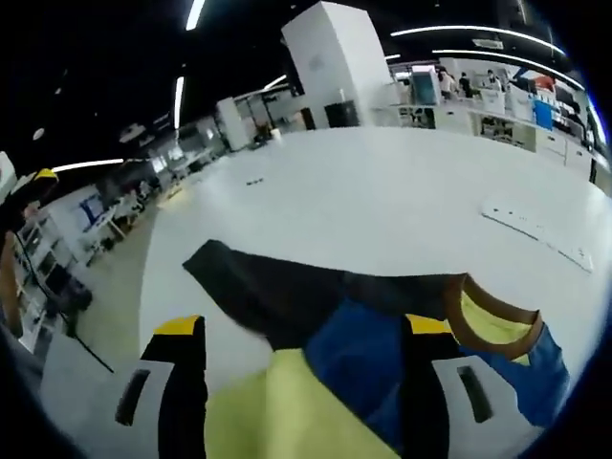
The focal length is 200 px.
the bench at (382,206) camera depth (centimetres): 34.1
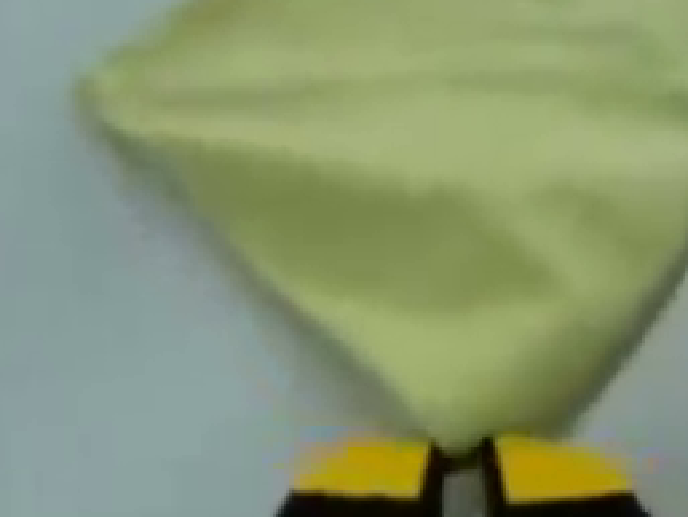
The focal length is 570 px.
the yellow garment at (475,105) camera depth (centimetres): 18.0
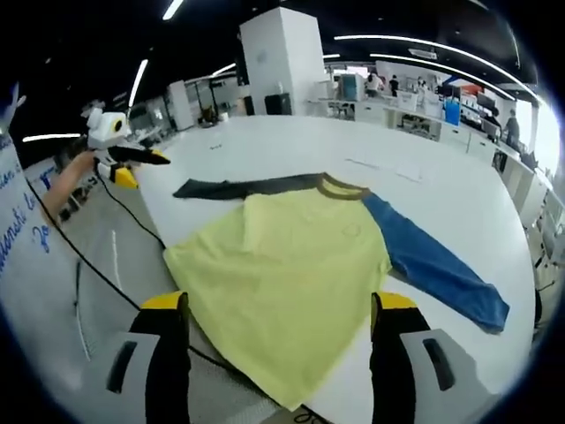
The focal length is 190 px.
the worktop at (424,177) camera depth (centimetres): 44.3
